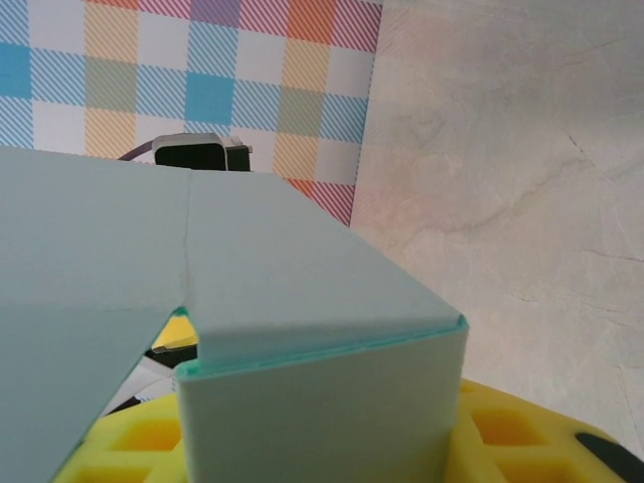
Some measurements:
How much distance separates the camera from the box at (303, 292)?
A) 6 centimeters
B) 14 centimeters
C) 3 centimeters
A
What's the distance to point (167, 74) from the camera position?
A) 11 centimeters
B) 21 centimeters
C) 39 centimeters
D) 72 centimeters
D
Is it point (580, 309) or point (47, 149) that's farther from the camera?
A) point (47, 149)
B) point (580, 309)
A
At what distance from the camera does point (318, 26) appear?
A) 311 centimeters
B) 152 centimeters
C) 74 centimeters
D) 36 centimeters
C
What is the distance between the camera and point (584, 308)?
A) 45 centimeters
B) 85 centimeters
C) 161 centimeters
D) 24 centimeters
D
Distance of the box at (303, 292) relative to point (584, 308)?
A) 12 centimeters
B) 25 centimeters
B
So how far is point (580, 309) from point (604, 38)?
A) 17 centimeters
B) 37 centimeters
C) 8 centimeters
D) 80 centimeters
A
